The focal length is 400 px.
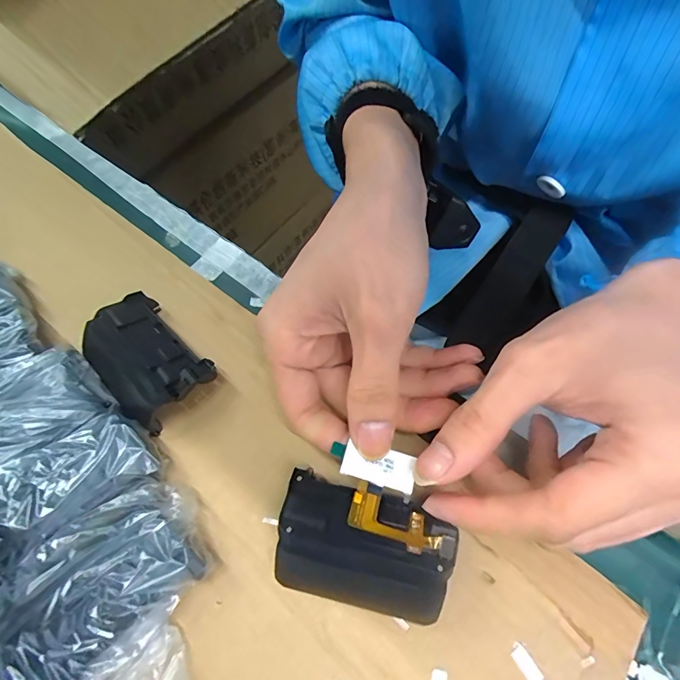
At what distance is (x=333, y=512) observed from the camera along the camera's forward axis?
0.17 meters

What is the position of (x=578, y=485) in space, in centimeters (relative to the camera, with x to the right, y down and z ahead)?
(8.0, 4.9, 13.5)

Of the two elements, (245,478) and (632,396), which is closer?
(632,396)

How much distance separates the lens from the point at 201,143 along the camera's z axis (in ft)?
1.97

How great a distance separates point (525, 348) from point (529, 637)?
0.12 metres

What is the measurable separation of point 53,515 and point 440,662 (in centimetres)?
17.1

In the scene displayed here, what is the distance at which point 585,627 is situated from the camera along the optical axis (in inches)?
6.56

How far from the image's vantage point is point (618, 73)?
0.684 ft

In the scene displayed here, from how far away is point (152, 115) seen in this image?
0.53 m

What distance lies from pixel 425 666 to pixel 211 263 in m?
0.24

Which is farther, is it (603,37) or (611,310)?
(603,37)

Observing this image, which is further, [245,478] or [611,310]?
[245,478]

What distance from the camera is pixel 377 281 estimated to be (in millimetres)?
157

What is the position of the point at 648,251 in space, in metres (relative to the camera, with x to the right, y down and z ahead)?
(0.170, -0.049, 0.221)

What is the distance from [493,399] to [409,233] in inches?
2.93

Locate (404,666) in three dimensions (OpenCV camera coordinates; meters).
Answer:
(0.026, 0.130, 0.160)

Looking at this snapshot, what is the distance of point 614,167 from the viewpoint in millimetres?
244

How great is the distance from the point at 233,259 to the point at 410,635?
22.4cm

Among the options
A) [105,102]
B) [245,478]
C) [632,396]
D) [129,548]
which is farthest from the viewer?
[105,102]

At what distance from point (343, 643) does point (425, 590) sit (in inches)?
1.69

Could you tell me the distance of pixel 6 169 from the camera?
32.8cm

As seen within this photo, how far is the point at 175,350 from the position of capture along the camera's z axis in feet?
0.69

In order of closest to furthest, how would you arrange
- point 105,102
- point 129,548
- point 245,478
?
point 129,548
point 245,478
point 105,102
